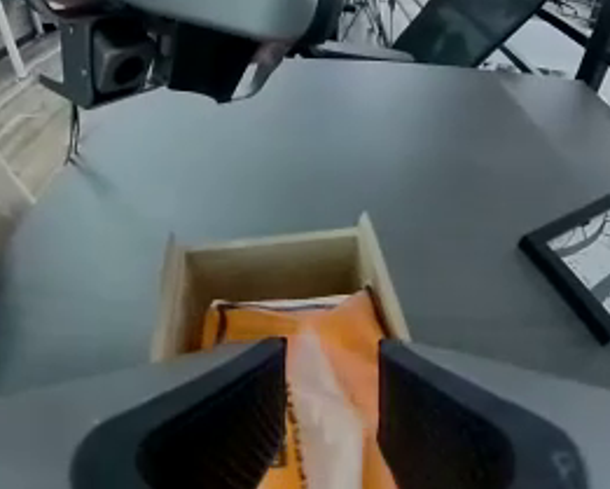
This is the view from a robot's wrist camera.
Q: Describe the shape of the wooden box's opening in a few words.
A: Roughly rectangular
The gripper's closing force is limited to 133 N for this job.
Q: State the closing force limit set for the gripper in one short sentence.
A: The gripper's closing force is limited to 133 N.
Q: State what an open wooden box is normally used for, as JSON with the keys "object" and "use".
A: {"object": "open wooden box", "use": "holding or storing items"}
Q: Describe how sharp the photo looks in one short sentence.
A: The photo is somewhat soft and blurry, with little fine detail.
Q: Give me the depth of point (x=529, y=150).
A: 38.0 cm
